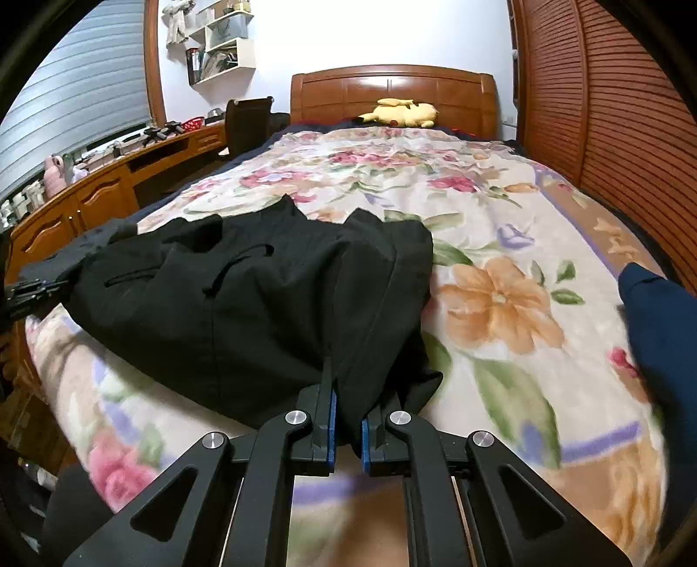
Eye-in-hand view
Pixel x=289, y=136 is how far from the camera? 1404 millimeters from the camera.
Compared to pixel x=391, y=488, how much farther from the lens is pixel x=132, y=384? Around 51 millimeters deeper.
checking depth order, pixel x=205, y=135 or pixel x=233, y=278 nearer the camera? Pixel x=233, y=278 is in front.
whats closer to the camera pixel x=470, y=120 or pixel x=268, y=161 The nearer one is pixel x=268, y=161.
